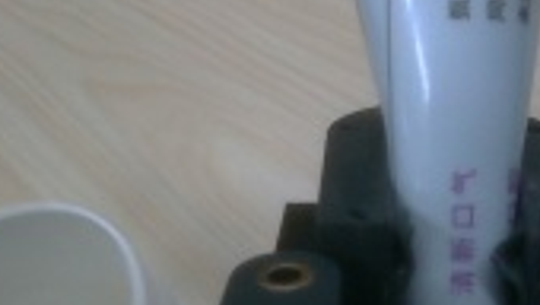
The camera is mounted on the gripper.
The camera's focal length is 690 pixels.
Q1. Give the 3D distance separating the spot at pixel (331, 1) and the toothpaste tube at (443, 55).
A1. 28.8 cm.

Q2. Give the 3D distance separating the spot at pixel (7, 214) and the spot at pixel (223, 65).
A2. 16.4 cm.

Q3. Give the 3D distance separating the spot at pixel (147, 249) and the spot at pixel (52, 169).
A3. 7.6 cm.

